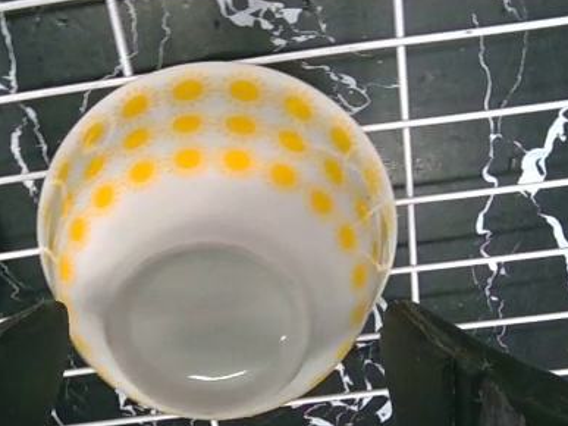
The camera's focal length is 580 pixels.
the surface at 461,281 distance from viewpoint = 26.2 cm.
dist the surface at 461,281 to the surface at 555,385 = 17.7 cm.
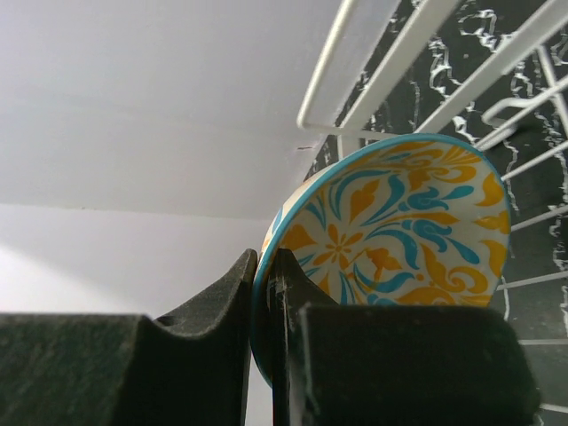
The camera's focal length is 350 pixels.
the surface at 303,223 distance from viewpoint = 15.8 cm.
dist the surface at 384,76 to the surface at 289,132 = 45.2 cm.
